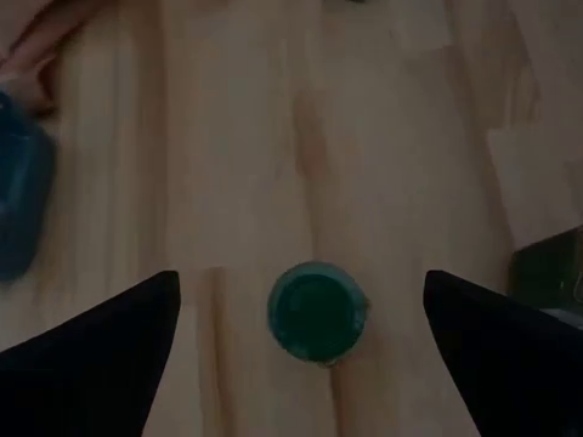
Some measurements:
1. How far does pixel (571,46) sit from the green-lidded spice jar at (318,312)?
A: 16.3 centimeters B: 30.3 centimeters C: 56.4 centimeters
B
2. Between pixel (74,296) and pixel (11,227), how far is it?
A: 7.2 centimeters B: 10.6 centimeters
A
3. Tell me which of pixel (304,254) and the green-lidded spice jar at (318,312) sits nearer to the lens.
A: pixel (304,254) B: the green-lidded spice jar at (318,312)
B
4. Hey, which is nearer the camera, pixel (473,295) or pixel (204,306)?
A: pixel (473,295) B: pixel (204,306)
A
